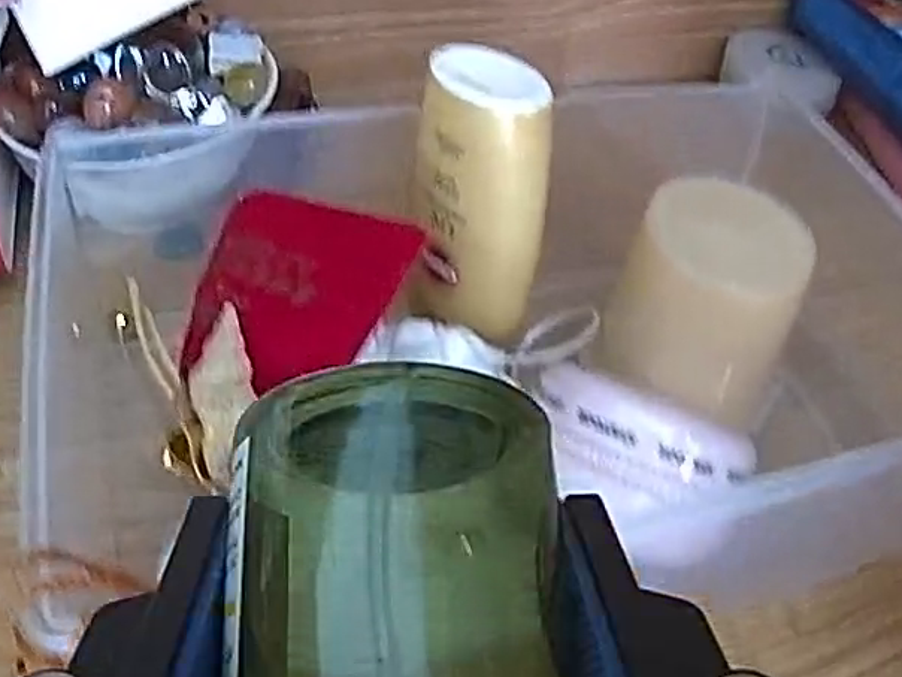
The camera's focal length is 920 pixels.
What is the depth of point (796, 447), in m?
0.287
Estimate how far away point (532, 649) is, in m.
0.087
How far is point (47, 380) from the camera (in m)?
0.195
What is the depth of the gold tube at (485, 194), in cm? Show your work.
Real span ≈ 3.8 cm
Edges: (414, 187), (546, 200)
Span in pixels = sqrt((546 - 414)^2 + (200 - 187)^2) = 133 px
Distance from the camera = focal length * real span / span in pixels = 920 * 3.8 / 133 = 26.3 cm
